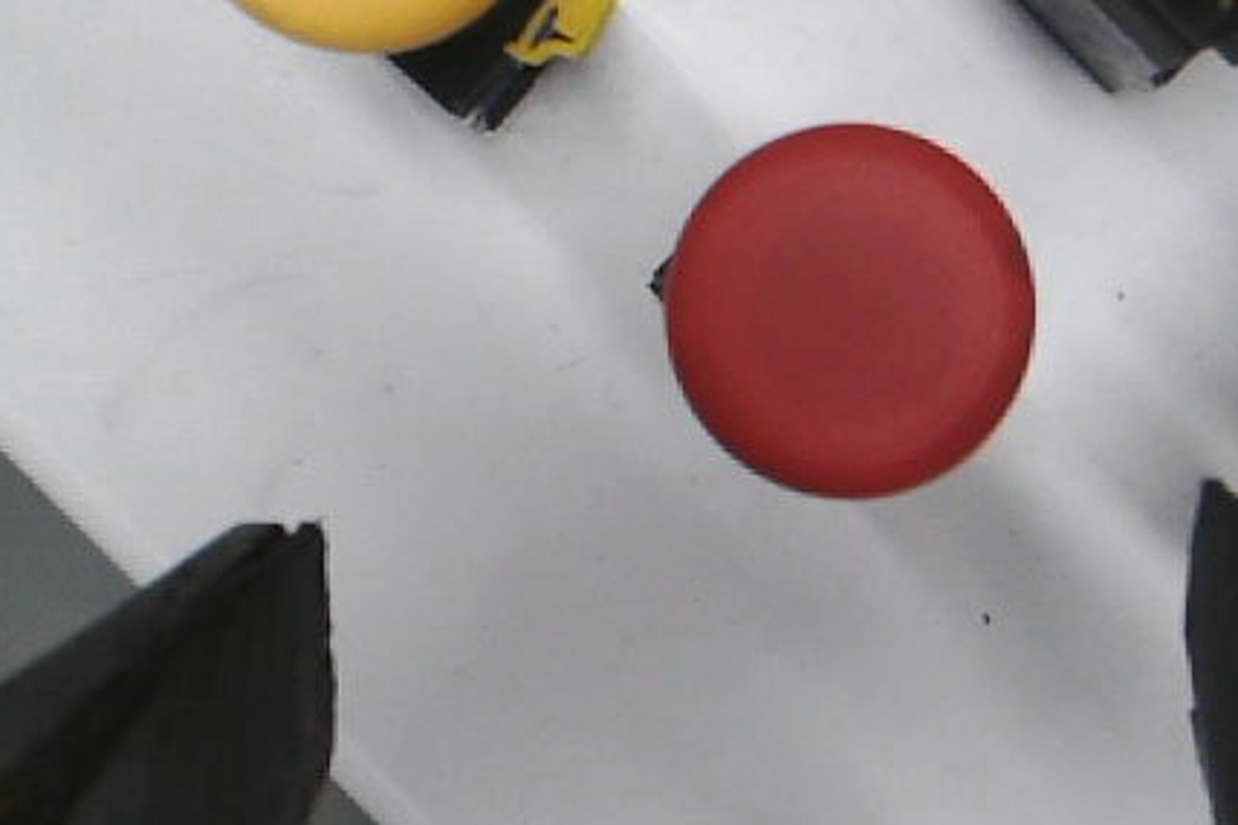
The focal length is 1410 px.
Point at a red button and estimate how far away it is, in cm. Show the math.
Location: (848, 282)
Edge pixels: (792, 136), (908, 484)
Span in the image = √((908 - 792)² + (484 - 136)²) = 367 px
Real span ≈ 3.7 cm
Depth = focal length × real span / span in the image = 1410 × 3.7 / 367 = 14.2 cm
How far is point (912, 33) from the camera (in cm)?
21.7
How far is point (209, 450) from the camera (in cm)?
21.2
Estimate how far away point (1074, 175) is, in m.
0.218
